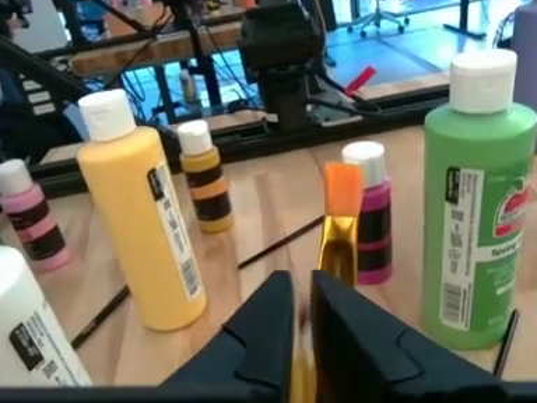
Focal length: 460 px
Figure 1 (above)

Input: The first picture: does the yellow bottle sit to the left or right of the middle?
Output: Left
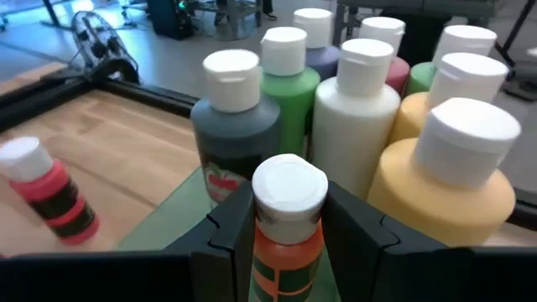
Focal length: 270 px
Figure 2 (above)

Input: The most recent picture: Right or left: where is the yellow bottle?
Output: Right
